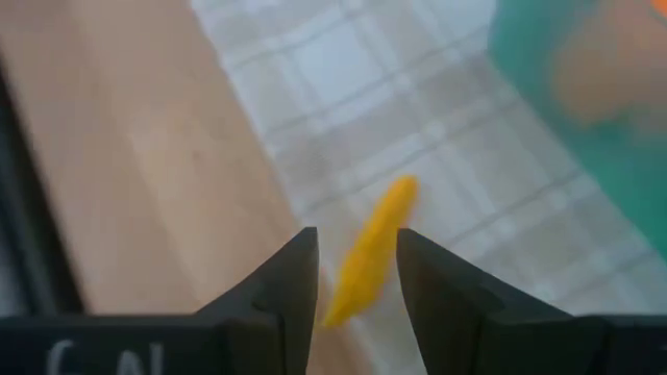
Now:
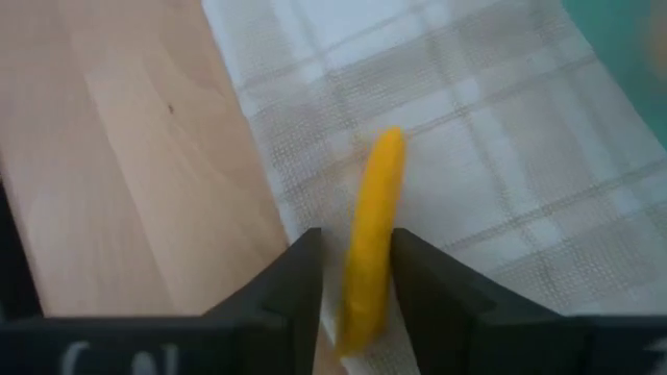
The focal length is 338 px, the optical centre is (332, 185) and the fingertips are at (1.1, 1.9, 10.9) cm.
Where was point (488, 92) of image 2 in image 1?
[449, 131]
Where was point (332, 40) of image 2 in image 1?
[331, 100]
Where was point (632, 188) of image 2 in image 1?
[563, 190]
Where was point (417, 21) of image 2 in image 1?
[390, 86]
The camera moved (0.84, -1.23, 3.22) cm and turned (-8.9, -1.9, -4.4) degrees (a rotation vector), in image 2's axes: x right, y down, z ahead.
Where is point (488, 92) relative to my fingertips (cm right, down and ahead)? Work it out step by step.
Same point in image 1: (449, 131)
Lens distortion: small
With the camera's turn undone = (449, 131) rotated by (8.9, 1.9, 4.4) degrees = (472, 85)
Shift in x = 472 - 488 = -16 px
Pixels from centre = 472 - 332 = 140 px
Depth = (focal length * move right - pixels from centre * move ahead) / shift = (338 * 0.84 - 140 * 3.22) / (-16) = (283.92 - 450.8) / (-16) = -166.88 / (-16) = 10.4 cm
Right of the camera = (x - centre x) * depth / focal length = (488 - 332) * 10.4 / 338 = 4.8 cm
Down from the camera = (y - centre y) * depth / focal length = (92 - 185) * 10.4 / 338 = -2.9 cm
Offset = (right, down, depth) - fingertips = (4.8, -2.9, 10.4) - (1.1, 1.9, 10.9) = (3.7, -4.8, -0.5) cm
Between the fingers? no
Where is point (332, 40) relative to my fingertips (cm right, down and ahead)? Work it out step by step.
Same point in image 1: (331, 100)
Lens distortion: small
With the camera's turn undone = (331, 100) rotated by (8.9, 1.9, 4.4) degrees = (351, 42)
Shift in x = 351 - 332 = 19 px
Pixels from centre = 351 - 332 = 19 px
Depth = (focal length * move right - pixels from centre * move ahead) / shift = (338 * 0.84 - 19 * 3.22) / 19 = (283.92 - 61.18) / 19 = 222.74 / 19 = 11.7 cm
Right of the camera = (x - centre x) * depth / focal length = (332 - 332) * 11.7 / 338 = 0.0 cm
Down from the camera = (y - centre y) * depth / focal length = (40 - 185) * 11.7 / 338 = -5.0 cm
Offset = (right, down, depth) - fingertips = (0.0, -5.0, 11.7) - (1.1, 1.9, 10.9) = (-1.1, -6.9, 0.8) cm
Between the fingers? no
